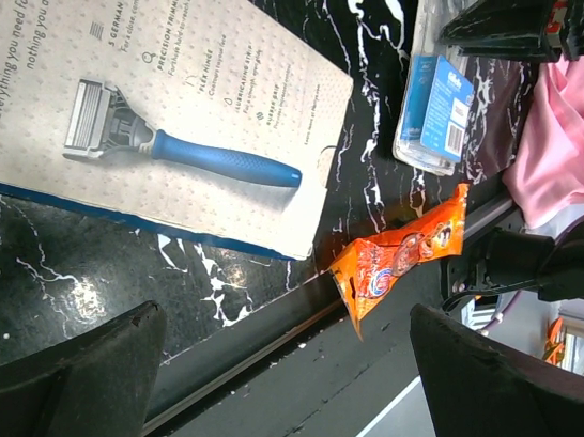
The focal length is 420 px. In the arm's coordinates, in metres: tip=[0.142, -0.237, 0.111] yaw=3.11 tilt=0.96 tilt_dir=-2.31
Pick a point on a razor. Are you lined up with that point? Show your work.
Razor: at (105, 127)
Spot straight below the gripper: (160, 267)
Error right in the picture ≈ -0.036 m
Error up in the picture ≈ 0.067 m
Picture right, in the arm's axes = (cos(yaw), sin(yaw)) = (cos(3.11), sin(3.11)) = (-1.000, 0.032)
Picture up, in the arm's axes = (-sin(yaw), cos(yaw)) = (-0.032, -1.000)
Move = error right × picture right + error up × picture up = -0.036 × (-1.000, 0.032) + 0.067 × (-0.032, -1.000) = (0.034, -0.068) m
Target = tip + move = (0.142, -0.237) + (0.034, -0.068) = (0.176, -0.305) m
Distance to move = √(0.034² + (-0.068)²) = 0.076 m
Lined up (within 0.02 m)? 0.076 ≥ 0.02, so no
